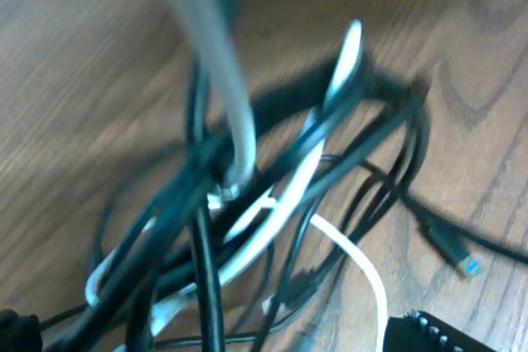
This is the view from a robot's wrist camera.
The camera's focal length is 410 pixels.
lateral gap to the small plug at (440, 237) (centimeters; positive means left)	-14.9
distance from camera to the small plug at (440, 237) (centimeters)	26.7
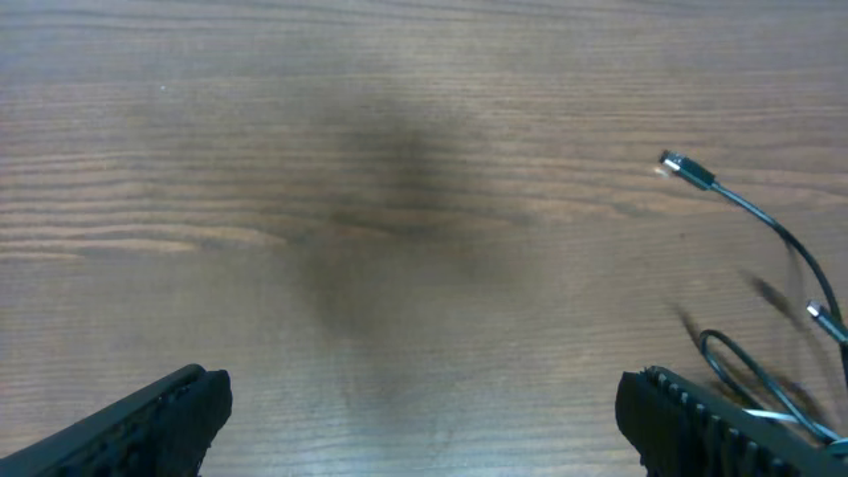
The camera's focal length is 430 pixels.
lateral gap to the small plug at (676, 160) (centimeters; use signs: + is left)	-19.3
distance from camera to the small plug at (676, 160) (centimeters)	33.2
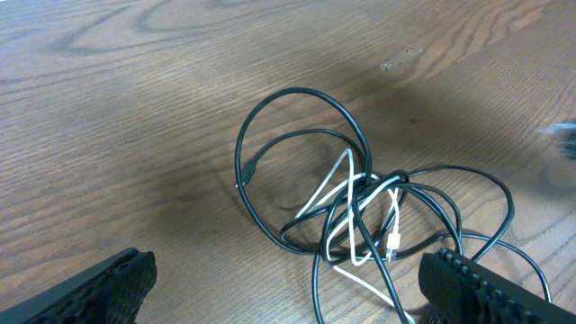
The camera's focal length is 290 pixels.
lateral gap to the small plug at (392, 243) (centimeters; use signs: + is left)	-10.5
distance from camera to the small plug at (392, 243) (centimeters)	29.7
